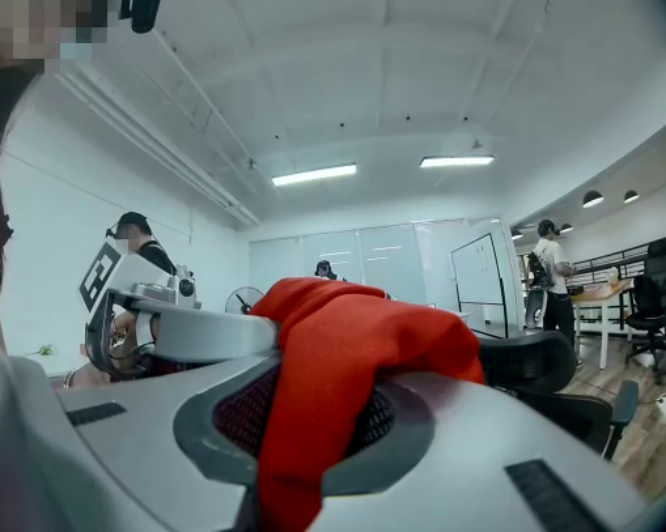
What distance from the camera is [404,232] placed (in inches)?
145.43

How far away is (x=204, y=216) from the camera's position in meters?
2.815

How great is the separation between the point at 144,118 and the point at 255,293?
3.167 meters

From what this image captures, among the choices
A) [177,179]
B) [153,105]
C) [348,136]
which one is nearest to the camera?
[153,105]

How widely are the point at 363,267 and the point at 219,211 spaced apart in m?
2.901

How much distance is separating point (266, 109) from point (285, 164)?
1133mm

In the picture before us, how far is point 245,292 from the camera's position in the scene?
3.564m

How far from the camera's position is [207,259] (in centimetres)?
278.9

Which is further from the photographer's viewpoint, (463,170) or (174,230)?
(463,170)

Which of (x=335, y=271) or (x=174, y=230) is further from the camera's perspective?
(x=335, y=271)

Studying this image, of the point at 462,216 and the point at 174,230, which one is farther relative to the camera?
the point at 462,216

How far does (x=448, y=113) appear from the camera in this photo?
2.498 m

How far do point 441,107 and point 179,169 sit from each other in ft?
12.604

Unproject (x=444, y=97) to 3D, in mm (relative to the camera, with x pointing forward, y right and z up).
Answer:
(2207, 1758, 2456)

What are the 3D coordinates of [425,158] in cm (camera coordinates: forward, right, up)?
(243.4, 132.7, 145.6)

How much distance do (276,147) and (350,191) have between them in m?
1.662

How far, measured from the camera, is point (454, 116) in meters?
2.570

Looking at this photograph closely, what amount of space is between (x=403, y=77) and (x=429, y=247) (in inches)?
111.99

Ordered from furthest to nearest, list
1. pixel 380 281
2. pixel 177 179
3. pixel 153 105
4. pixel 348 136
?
pixel 380 281 > pixel 348 136 > pixel 177 179 > pixel 153 105

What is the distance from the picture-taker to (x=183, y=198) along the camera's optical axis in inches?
92.19

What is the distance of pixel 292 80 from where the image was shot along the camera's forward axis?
1.854 m

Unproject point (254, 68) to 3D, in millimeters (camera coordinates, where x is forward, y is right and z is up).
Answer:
(1577, -864, 2351)

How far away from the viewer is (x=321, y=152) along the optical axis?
308.9 centimetres
